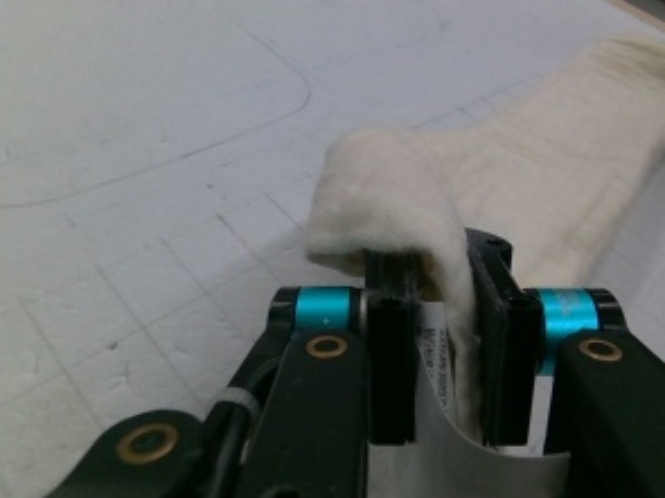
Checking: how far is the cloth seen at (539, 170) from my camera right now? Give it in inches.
About 7.8 in
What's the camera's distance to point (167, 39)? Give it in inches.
About 9.3 in
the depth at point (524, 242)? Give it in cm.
About 17.4 cm
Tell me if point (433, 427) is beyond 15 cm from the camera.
Nope
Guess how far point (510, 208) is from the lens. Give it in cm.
About 18.4 cm
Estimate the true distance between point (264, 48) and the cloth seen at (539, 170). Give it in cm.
About 14.5 cm
